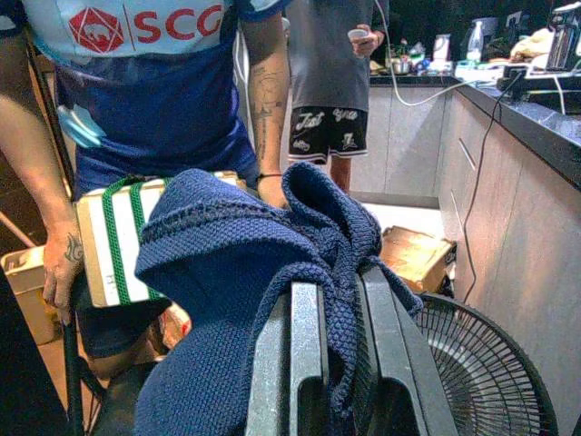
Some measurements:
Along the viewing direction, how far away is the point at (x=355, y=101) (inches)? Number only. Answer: 48
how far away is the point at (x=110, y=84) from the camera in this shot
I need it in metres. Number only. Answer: 0.55
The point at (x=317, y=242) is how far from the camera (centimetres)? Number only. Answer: 10
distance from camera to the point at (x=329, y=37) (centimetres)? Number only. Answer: 114
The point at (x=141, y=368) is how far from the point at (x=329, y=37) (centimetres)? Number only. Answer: 103
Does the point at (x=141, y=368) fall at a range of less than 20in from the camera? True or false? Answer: false
